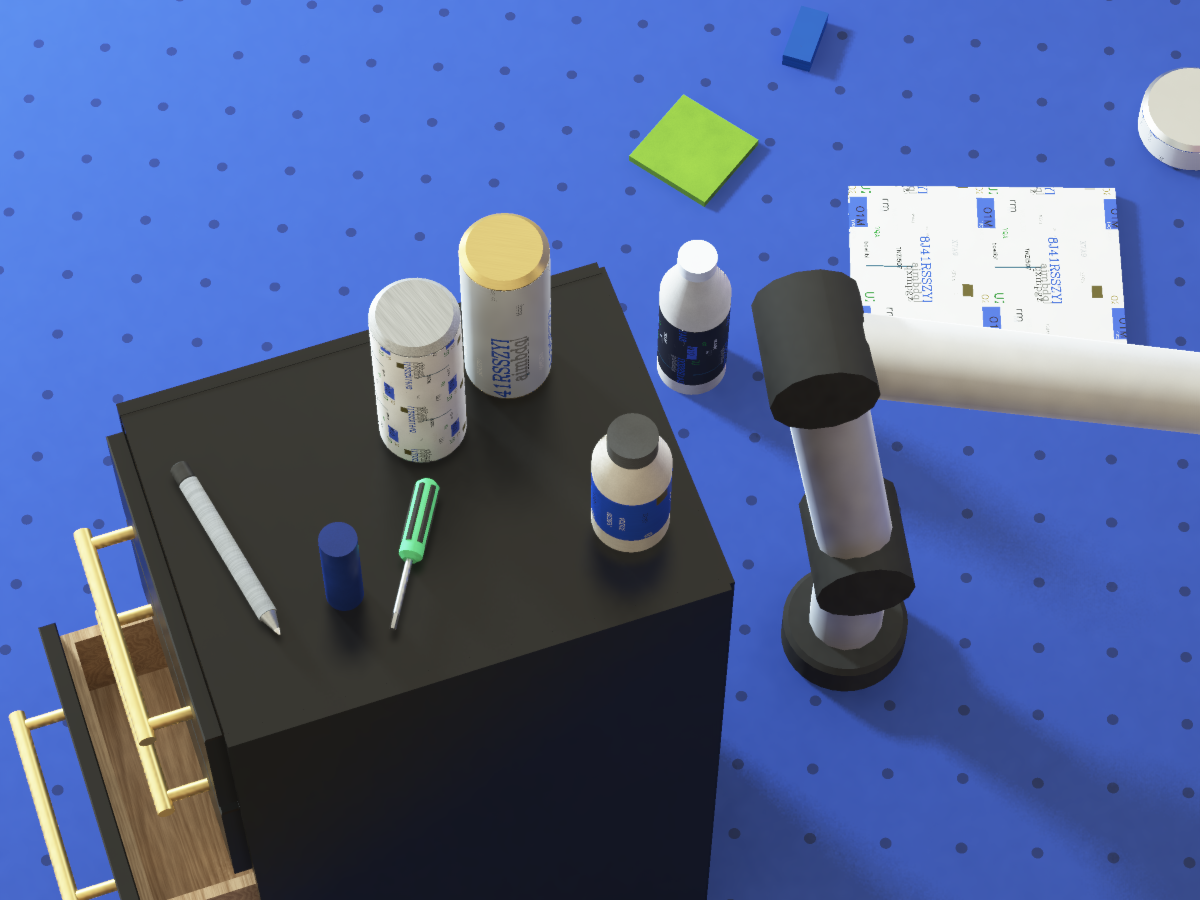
**the tile seen at (693,150) or the point at (618,892) nearer to camera
Answer in a sentence.**
Between the tile seen at (693,150) and the point at (618,892), the one more in the foreground is the point at (618,892).

**How far off is the cylinder seen at (341,566) from whoever took this picture? (in metres) Answer in a sentence.**
From the lens, the cylinder seen at (341,566) is about 1.99 m away.

**Distance of the cylinder seen at (341,566) relative to the screwdriver seen at (415,535)? (in metres) Answer in a sentence.**
The direct distance between the screwdriver seen at (415,535) and the cylinder seen at (341,566) works out to 0.07 m.

**i need the depth for the screwdriver seen at (415,535)
(in metres) Answer in a sentence.**
The screwdriver seen at (415,535) has a depth from the camera of 2.05 m.

**At what distance from the camera does the point at (791,51) appear? (in metres) Answer in a sentence.**
Measured from the camera, the point at (791,51) is 2.89 m away.

**Need to know the nearer one: the point at (1059,437) or the point at (698,584). Answer in a sentence.**
Of the point at (1059,437) and the point at (698,584), the one in front from the camera's view is the point at (698,584).

